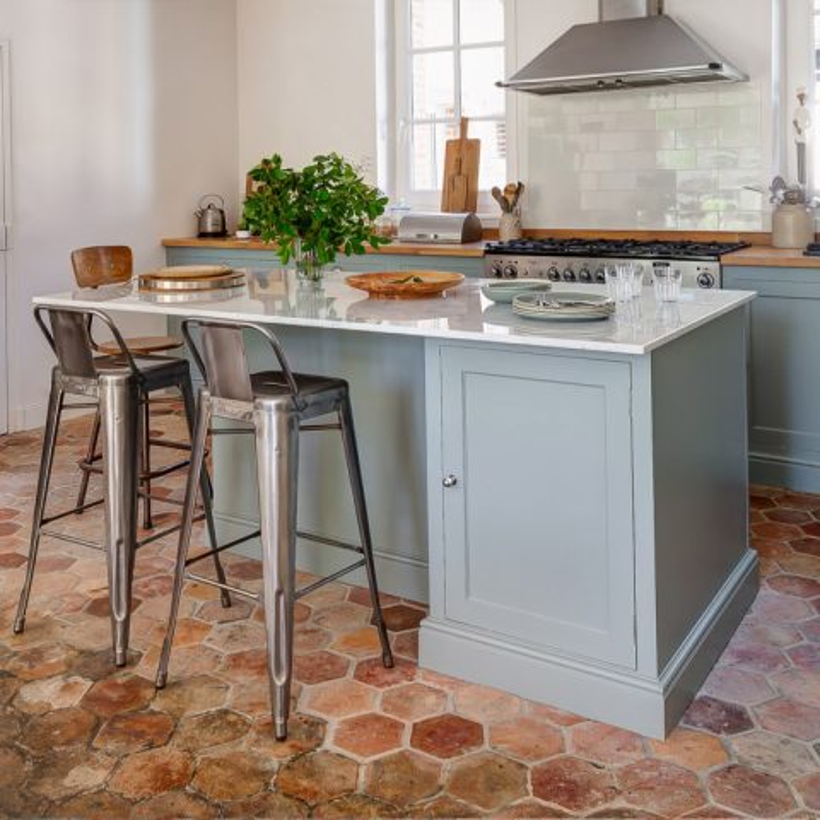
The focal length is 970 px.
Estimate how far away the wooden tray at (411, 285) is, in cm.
299.1
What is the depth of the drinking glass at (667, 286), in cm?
260.4
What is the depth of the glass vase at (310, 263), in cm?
329.1
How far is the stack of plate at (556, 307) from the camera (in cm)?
242.0
